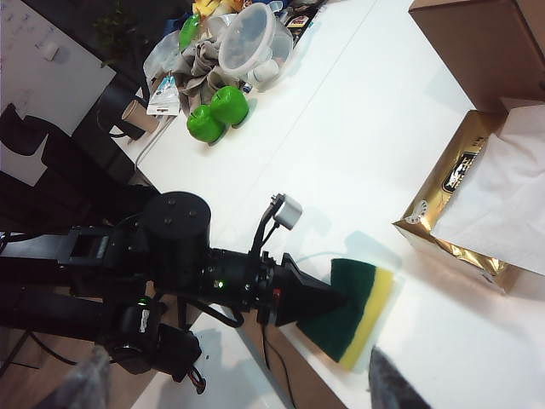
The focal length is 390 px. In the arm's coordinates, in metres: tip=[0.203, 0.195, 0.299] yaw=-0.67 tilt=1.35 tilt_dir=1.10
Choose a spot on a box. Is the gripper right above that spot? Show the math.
Box: pixel (489, 42)
Spot straight below the gripper: below the picture
Gap right in the picture ~ 0.094 m
Gap up in the picture ~ 0.243 m
Picture right, in the arm's axes = (cos(yaw), sin(yaw)) = (cos(-0.67), sin(-0.67)) = (0.784, -0.621)
Picture up, in the arm's axes = (-sin(yaw), cos(yaw)) = (0.621, 0.784)
Move = gap right * picture right + gap up * picture up = 0.094 * (0.784, -0.621) + 0.243 * (0.621, 0.784) = (0.225, 0.132) m
Goal = tip + move = (0.203, 0.195) + (0.225, 0.132) = (0.428, 0.327) m
Length of the move = sqrt(0.225**2 + 0.132**2) = 0.261 m
Lined up (within 0.02 m)? 0.261 >= 0.02, so no
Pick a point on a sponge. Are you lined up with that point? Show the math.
Sponge: pixel (341, 331)
Spot straight below the gripper: below the picture
Gap right in the picture ~ -0.136 m
Gap up in the picture ~ 0.131 m
Picture right, in the arm's axes = (cos(yaw), sin(yaw)) = (cos(-0.67), sin(-0.67)) = (0.784, -0.621)
Picture up, in the arm's axes = (-sin(yaw), cos(yaw)) = (0.621, 0.784)
Move = gap right * picture right + gap up * picture up = -0.136 * (0.784, -0.621) + 0.131 * (0.621, 0.784) = (-0.025, 0.187) m
Goal = tip + move = (0.203, 0.195) + (-0.025, 0.187) = (0.178, 0.382) m
Length of the move = sqrt((-0.025)**2 + 0.187**2) = 0.189 m
Lined up (within 0.02 m)? 0.189 >= 0.02, so no
